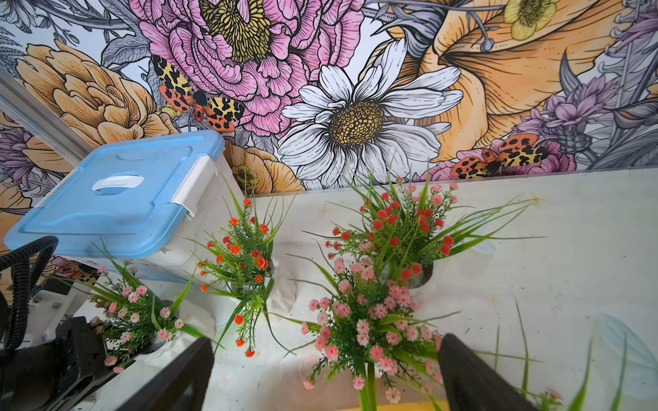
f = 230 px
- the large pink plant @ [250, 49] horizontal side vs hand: Left
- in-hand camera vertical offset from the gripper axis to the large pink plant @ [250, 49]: Up by 141 mm
